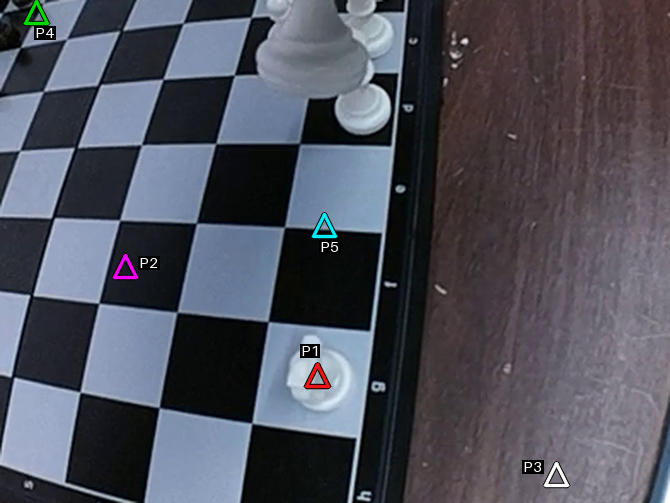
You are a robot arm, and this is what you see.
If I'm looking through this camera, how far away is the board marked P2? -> 19.2cm
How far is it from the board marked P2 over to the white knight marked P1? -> 8.0cm
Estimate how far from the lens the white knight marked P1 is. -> 16.2cm
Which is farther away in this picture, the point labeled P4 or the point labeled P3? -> the point labeled P4
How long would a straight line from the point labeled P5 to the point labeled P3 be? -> 10.7cm
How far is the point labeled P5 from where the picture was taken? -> 18.4cm
